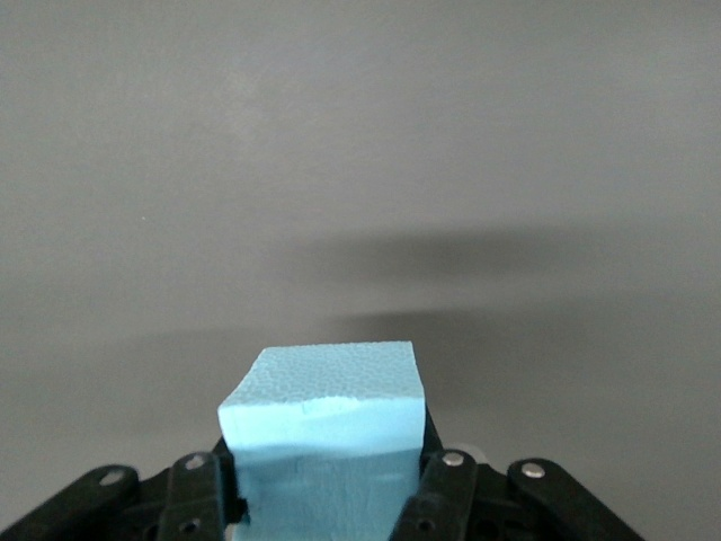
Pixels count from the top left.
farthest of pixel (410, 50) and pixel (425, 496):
Pixel (410, 50)
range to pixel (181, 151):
26.4 cm
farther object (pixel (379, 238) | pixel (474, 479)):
Pixel (379, 238)
